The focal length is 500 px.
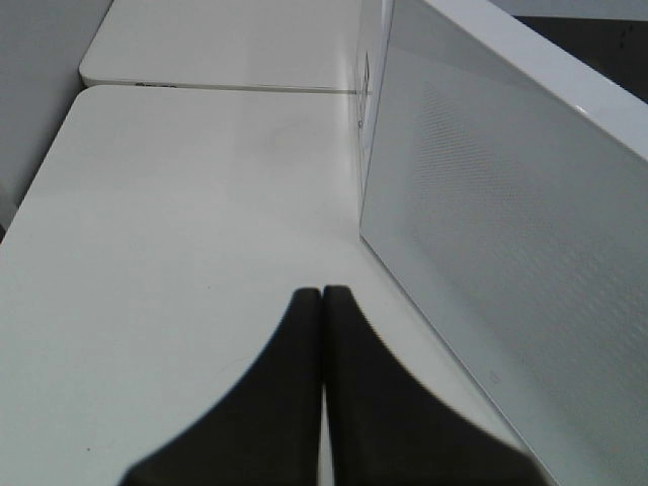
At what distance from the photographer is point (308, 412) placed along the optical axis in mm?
69

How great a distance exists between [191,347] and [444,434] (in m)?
0.369

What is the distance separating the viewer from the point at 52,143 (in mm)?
563

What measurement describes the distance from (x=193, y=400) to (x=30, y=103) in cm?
36.2

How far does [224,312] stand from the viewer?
0.424 metres

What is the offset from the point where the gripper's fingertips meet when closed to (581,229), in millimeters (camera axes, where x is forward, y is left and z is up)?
(126, -127, 28)

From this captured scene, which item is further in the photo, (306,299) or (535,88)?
(535,88)

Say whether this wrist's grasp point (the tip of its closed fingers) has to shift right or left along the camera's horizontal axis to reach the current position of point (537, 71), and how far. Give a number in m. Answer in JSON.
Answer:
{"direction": "right", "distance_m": 0.101}

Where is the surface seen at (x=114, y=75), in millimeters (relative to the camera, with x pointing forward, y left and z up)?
(624, 257, 180)

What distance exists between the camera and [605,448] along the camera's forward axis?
0.288 meters

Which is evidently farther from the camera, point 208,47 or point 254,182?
point 208,47

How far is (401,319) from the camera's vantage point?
0.426m

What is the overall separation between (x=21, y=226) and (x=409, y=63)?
388mm

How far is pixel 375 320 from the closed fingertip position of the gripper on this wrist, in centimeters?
31.2

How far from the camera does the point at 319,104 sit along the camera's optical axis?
1.995ft

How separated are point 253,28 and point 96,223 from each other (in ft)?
1.217

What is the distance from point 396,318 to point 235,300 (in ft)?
0.457

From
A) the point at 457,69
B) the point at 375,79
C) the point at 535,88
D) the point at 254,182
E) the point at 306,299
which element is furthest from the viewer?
the point at 254,182

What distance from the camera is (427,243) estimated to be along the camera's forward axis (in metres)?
0.376

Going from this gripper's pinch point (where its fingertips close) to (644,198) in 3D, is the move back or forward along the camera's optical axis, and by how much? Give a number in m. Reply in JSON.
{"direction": "forward", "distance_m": 0.091}

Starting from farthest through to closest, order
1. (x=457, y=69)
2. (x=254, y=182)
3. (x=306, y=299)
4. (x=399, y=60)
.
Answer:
(x=254, y=182) > (x=399, y=60) > (x=457, y=69) > (x=306, y=299)

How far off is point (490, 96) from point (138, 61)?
1.698ft

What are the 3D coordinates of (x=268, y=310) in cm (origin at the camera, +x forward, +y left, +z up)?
(42.7, 4.6, -7.6)

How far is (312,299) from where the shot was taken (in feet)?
0.368

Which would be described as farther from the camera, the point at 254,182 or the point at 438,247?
the point at 254,182

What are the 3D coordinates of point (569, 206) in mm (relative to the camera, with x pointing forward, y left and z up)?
(248, -122, 7)

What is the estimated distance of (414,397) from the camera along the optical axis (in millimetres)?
73
